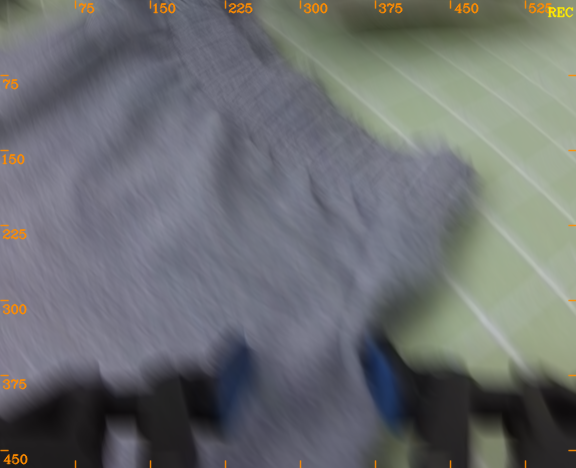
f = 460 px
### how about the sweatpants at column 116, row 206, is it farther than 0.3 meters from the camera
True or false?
false

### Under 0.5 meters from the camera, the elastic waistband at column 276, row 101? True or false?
true

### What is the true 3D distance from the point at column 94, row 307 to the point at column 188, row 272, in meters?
0.04 meters

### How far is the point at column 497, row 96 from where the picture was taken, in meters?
0.24 meters

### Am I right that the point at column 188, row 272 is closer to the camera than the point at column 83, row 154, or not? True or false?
true

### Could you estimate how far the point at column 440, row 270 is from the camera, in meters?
0.17 meters

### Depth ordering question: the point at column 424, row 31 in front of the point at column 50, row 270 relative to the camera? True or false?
false

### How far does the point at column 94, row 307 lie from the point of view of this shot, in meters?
0.16 meters

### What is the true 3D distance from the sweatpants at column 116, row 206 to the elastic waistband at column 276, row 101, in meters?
0.09 meters

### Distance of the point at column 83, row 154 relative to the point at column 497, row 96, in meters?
0.22 meters

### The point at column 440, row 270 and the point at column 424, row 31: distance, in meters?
0.19 meters

